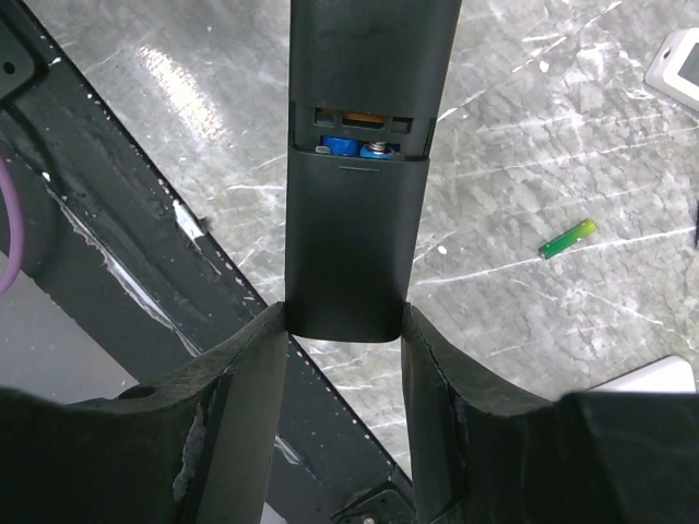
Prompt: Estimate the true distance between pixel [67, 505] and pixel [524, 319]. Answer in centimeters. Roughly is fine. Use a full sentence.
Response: The estimated distance from pixel [524, 319] to pixel [67, 505] is 35 cm.

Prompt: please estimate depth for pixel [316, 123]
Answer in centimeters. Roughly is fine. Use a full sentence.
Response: Seen from the camera, pixel [316, 123] lies at a depth of 12 cm.

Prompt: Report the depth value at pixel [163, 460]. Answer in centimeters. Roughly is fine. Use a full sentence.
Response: The depth of pixel [163, 460] is 6 cm.

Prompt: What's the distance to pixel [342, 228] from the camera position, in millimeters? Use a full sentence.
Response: Pixel [342, 228] appears at a camera distance of 126 mm.

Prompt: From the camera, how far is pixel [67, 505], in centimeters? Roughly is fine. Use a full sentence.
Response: The estimated depth of pixel [67, 505] from the camera is 5 cm.

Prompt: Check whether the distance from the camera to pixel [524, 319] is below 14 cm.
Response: no

